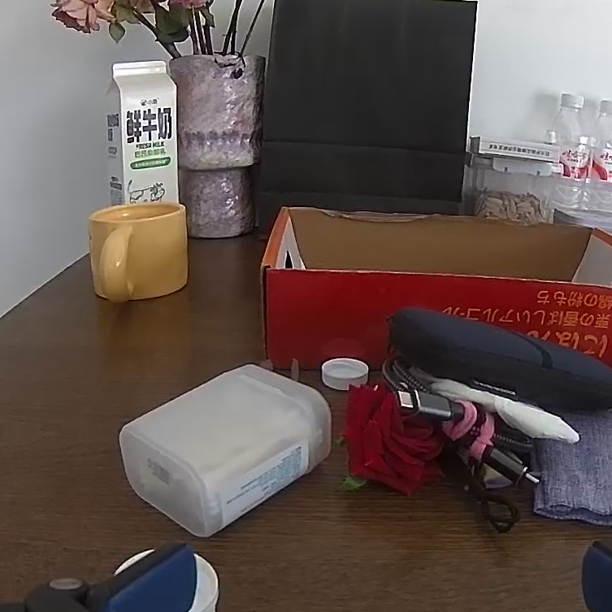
Need to know how long the translucent plastic container at (211, 454) is before moving on. (Unit: mm)
Answer: about 97 mm
distance from the yellow mug at (139, 241) to the purple cloth at (604, 479), in mm?
Answer: about 421 mm
Report the depth value at the dark pouch at (554, 377). (Unit: mm)
Answer: about 309 mm
